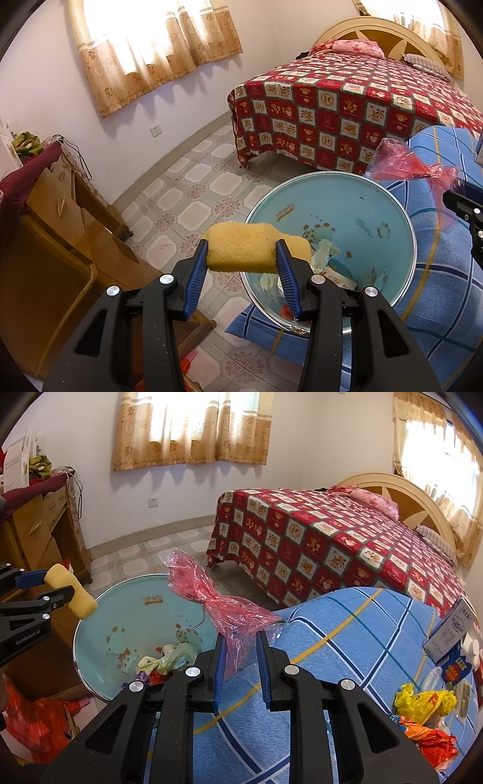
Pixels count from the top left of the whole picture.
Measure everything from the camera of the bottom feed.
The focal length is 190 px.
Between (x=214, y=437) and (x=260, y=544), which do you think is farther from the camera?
(x=214, y=437)

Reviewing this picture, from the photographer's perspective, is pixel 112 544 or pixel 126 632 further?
pixel 112 544

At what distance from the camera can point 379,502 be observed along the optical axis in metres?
1.35

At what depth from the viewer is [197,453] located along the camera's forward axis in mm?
1245

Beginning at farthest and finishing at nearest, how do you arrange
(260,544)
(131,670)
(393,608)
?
(260,544), (131,670), (393,608)

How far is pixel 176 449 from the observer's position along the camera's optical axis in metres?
1.12

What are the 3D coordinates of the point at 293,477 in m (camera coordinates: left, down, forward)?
(-0.761, -1.579, 2.177)

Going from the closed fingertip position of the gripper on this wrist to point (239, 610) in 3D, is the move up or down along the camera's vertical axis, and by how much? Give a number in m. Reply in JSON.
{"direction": "up", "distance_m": 0.022}

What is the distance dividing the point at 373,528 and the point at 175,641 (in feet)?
3.42

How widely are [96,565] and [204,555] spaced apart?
0.95 m

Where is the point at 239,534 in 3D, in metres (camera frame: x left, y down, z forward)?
(-0.001, -0.290, 0.949)

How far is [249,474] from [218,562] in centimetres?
120.7

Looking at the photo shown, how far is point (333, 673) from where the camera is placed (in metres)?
0.17

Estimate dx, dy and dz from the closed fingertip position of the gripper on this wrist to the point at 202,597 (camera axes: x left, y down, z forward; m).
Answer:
(0.028, -0.031, 0.009)

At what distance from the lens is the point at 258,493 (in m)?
0.83

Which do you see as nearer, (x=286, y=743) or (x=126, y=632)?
(x=286, y=743)

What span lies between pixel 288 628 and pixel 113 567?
4.763 feet

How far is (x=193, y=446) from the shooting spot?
118.2 centimetres

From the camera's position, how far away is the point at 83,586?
1.02 metres

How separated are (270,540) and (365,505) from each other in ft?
4.85

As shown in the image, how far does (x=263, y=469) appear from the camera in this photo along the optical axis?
72.25 inches

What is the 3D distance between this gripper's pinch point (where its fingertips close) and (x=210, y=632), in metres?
0.21

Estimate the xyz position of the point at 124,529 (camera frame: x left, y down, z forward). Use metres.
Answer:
(0.996, -0.529, 1.353)

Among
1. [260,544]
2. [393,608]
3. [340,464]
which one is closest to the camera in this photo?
[393,608]

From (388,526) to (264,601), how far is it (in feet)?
3.55

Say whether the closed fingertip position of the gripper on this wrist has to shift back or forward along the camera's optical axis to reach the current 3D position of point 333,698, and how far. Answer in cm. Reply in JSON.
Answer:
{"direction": "back", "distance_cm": 7.1}

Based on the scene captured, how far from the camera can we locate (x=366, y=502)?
1425 mm
